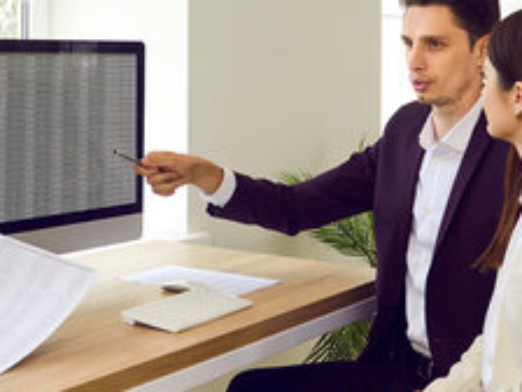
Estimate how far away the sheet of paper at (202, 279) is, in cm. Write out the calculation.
Endpoints: (126, 278), (277, 282)
Actual size ≈ 31.2 cm
Apparent size = √((277 − 126)² + (282 − 278)²) = 151 px
Focal length ≈ 1250 px
Depth = focal length × actual size / apparent size = 1250 × 31.2 / 151 = 258.3 cm
